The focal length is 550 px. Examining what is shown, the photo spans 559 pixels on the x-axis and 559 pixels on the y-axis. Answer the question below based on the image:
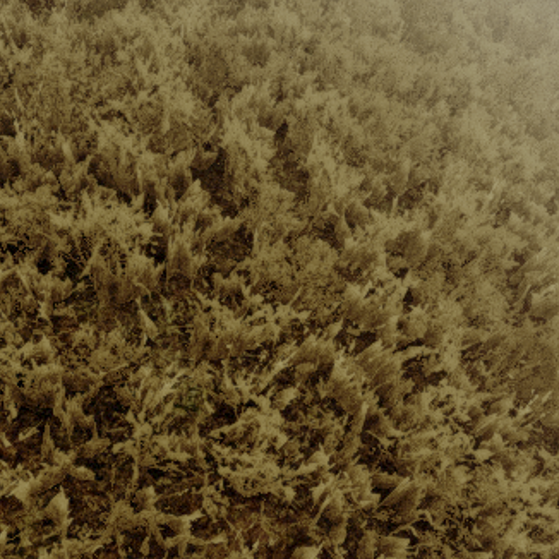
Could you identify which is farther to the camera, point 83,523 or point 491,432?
point 491,432

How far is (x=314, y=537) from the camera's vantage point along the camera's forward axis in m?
3.04

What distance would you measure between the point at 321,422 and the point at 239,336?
79 cm

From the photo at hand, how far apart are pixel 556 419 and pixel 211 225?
2.96 meters

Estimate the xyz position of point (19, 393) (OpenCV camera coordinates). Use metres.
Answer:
(-1.34, 0.60, 2.97)

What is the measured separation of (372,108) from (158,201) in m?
2.75

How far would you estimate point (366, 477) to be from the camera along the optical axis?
9.92 feet

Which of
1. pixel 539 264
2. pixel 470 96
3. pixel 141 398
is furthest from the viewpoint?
pixel 470 96

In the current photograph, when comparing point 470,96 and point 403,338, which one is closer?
point 403,338

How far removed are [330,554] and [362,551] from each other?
0.19 m

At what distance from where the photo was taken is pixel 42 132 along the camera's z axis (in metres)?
3.90

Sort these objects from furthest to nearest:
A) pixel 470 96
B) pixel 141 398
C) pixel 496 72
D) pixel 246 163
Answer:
pixel 496 72 > pixel 470 96 > pixel 246 163 > pixel 141 398

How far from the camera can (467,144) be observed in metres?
5.53

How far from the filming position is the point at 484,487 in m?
3.19

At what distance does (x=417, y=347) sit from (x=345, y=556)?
146 cm

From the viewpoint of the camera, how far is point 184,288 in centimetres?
388

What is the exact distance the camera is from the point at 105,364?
3.07m

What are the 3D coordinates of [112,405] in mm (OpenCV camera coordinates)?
(-949, 733, 3233)

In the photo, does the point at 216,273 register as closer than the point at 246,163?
Yes

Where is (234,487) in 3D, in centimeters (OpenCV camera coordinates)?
(-25, 119, 311)

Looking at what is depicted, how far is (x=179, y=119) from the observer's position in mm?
4194

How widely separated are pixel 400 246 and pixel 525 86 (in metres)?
3.55

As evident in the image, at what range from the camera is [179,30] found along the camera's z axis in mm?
5377
